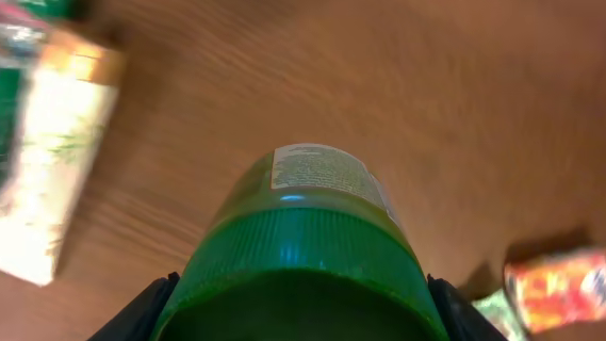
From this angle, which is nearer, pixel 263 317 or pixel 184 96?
pixel 263 317

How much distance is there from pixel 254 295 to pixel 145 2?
0.273 metres

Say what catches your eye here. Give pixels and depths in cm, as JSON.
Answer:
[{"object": "green bottle", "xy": [303, 239], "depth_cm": 6.9}]

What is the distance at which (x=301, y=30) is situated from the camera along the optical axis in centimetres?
26.9

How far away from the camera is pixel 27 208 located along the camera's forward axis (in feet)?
0.813

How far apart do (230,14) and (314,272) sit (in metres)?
0.252

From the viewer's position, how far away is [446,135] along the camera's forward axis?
288mm

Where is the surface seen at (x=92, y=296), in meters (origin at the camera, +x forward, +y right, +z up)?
(0.299, -0.188, -0.112)

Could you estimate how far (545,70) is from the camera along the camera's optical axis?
0.283 m

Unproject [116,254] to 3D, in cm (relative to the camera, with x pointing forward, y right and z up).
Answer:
(29.3, -16.2, -7.3)

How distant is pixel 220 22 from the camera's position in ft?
0.872

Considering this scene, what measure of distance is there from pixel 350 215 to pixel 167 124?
0.236m

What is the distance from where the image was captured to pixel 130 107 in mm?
273

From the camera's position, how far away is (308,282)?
0.063 metres

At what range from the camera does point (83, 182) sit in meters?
0.282

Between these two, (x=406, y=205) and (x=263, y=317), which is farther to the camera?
(x=406, y=205)

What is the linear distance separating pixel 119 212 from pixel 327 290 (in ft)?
0.903

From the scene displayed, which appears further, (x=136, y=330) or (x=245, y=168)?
(x=245, y=168)
